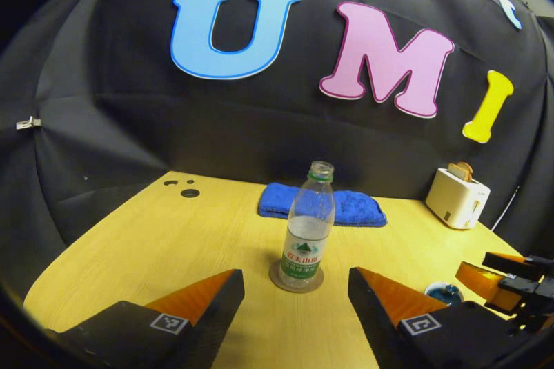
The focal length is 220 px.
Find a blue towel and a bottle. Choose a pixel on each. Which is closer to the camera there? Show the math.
Blue towel: at (357, 210), depth ~ 55.2 cm
Bottle: at (312, 214), depth ~ 26.3 cm
Depths: 26.3 < 55.2
Answer: bottle
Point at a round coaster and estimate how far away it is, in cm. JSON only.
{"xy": [274, 267], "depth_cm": 35.5}
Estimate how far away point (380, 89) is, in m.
0.521
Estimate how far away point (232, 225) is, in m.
0.461
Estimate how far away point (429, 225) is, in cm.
55.9
